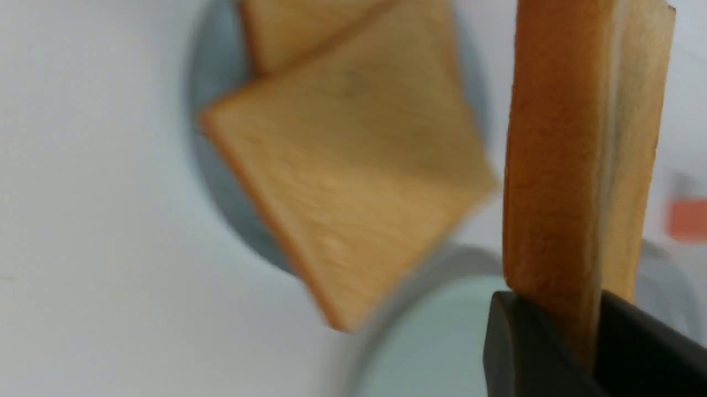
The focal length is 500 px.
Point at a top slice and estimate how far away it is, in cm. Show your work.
Position in the image: (344, 137)
Edge pixels: (310, 57), (430, 248)
Size in the image = √((430 - 310)² + (248 - 57)²) = 226 px
True size ≈ 9.9 cm
Distance = focal length × true size / size in the image = 500 × 9.9 / 226 = 21.9 cm
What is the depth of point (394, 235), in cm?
21.9
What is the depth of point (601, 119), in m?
0.086
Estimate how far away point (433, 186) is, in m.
0.236
